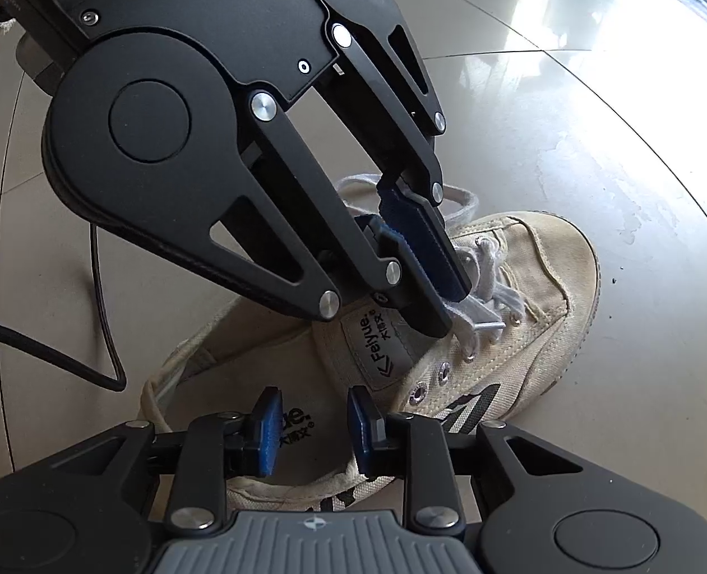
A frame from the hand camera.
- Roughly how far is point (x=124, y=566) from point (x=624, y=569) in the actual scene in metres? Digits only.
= 0.070
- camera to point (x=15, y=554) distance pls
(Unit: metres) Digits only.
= 0.035
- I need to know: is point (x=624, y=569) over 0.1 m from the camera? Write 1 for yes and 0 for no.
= 0
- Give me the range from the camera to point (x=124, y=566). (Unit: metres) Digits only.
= 0.040
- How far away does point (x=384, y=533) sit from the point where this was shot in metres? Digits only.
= 0.054
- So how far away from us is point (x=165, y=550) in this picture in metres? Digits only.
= 0.047
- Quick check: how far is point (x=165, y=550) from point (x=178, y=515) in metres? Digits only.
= 0.008
